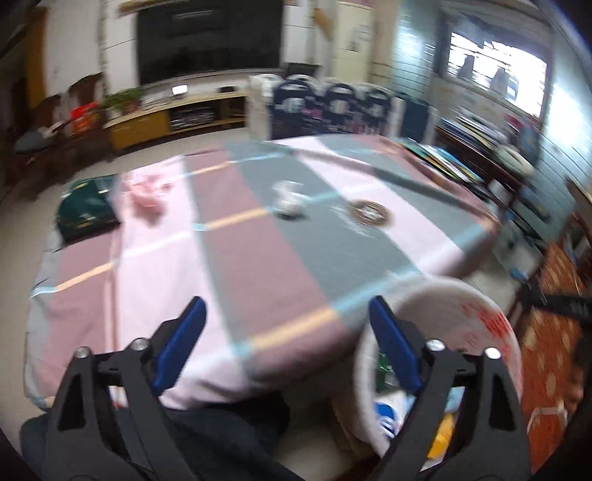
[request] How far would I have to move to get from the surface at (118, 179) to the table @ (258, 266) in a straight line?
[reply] 33.9 centimetres
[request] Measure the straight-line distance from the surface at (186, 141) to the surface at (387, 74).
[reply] 251.1 centimetres
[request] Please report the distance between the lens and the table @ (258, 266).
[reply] 29.1 centimetres
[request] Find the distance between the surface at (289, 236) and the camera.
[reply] 33.6 centimetres
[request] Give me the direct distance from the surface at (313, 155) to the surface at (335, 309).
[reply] 40.6 centimetres
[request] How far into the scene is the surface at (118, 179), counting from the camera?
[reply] 34.8 centimetres
